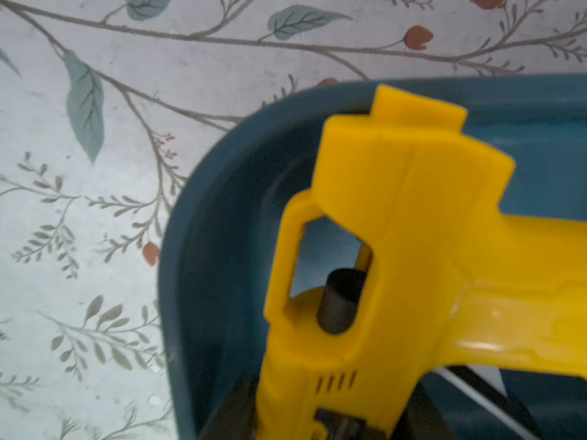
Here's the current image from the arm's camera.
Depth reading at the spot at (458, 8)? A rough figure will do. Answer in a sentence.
The camera sees the spot at (458, 8) at a depth of 113 mm.
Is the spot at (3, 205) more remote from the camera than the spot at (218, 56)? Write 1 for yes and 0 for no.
1
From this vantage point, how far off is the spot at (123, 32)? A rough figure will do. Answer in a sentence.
The distance from the camera to the spot at (123, 32) comes out to 129 mm.
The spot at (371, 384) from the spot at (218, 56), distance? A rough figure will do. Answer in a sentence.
Measured in 3D, the distance from the spot at (371, 384) to the spot at (218, 56) is 121 mm.
